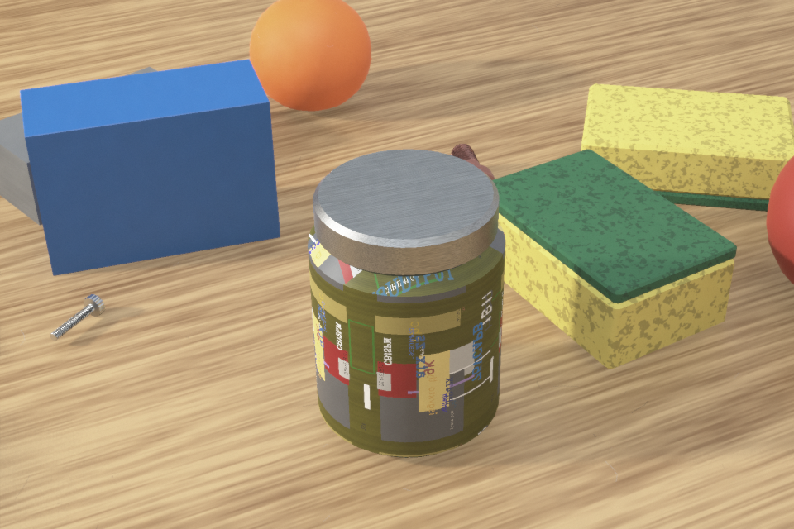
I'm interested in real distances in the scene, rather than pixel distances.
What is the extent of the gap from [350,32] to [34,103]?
0.614 ft

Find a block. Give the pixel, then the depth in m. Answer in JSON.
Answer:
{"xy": [151, 164], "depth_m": 0.560}

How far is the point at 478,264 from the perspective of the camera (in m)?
0.43

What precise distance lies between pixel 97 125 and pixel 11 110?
0.646 ft

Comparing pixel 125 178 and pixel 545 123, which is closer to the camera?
pixel 125 178

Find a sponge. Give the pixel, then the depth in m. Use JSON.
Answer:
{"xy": [693, 142], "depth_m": 0.608}

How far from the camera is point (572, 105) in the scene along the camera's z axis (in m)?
0.71

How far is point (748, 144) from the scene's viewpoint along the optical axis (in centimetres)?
60.6

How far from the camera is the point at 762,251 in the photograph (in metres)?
0.58

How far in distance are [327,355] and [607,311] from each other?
0.12m

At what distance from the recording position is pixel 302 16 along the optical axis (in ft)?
2.20

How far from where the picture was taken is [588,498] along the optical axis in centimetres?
45.4

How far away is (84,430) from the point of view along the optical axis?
19.24 inches

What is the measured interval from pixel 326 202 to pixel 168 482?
12.2cm

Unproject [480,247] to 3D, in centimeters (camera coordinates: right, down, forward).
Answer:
(2.9, -0.6, 43.1)

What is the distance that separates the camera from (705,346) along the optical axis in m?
0.53

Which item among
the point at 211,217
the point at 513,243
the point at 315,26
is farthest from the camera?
the point at 315,26

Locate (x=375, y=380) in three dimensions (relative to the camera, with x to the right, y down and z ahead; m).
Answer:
(-0.008, 0.041, 0.447)

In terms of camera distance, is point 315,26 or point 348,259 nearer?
point 348,259
